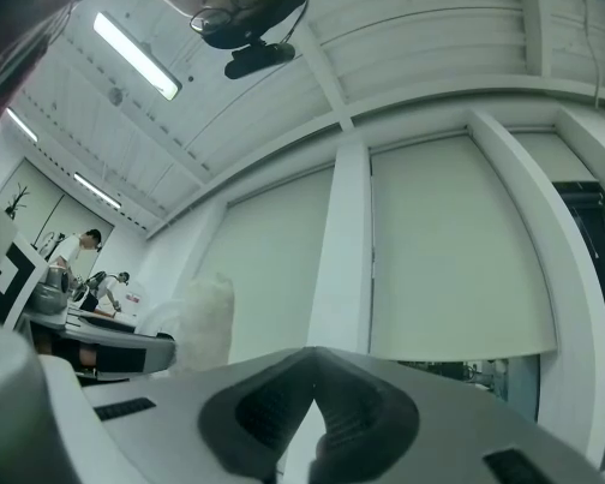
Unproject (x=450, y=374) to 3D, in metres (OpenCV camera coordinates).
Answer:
(0.510, 0.457, 0.415)

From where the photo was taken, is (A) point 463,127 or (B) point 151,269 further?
(B) point 151,269

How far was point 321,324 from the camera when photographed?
645 mm

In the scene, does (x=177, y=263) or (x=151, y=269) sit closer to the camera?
(x=177, y=263)

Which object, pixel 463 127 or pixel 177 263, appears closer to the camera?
pixel 463 127

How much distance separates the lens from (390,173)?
3.568 ft

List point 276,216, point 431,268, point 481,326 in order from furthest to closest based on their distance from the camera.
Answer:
point 276,216 > point 431,268 > point 481,326

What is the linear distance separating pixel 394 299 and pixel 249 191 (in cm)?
182.3

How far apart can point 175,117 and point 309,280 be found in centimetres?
218.8

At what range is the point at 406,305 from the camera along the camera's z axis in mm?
640

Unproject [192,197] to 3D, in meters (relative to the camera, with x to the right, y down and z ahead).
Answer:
(-1.560, -0.642, 2.393)

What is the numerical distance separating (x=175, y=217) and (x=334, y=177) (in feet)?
10.179

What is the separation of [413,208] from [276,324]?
38.35 inches

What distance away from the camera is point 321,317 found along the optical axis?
2.170ft

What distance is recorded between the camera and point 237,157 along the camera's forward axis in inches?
75.20

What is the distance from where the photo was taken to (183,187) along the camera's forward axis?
7.992 feet

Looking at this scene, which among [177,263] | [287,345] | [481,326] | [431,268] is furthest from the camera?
[177,263]

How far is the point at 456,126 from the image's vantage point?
3.055ft

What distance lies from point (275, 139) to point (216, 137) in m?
0.717

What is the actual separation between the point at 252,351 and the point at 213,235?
144.5 centimetres

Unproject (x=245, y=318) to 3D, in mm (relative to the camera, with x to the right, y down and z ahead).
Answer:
(-369, 481, 1078)

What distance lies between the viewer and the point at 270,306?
1.020m

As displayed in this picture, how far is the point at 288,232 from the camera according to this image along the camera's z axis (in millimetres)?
1292
